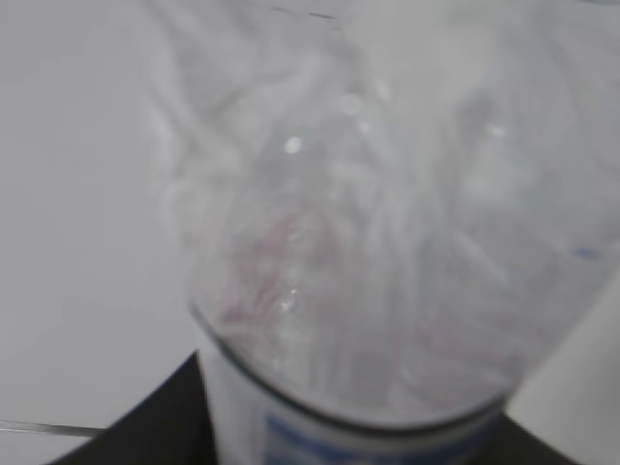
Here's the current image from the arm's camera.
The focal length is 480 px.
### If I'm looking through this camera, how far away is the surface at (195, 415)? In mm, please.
76 millimeters.

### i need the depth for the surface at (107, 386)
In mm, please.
355 millimeters.

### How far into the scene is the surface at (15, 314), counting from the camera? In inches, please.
13.4 inches.

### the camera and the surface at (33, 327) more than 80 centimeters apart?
No.

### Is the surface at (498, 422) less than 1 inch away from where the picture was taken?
No.

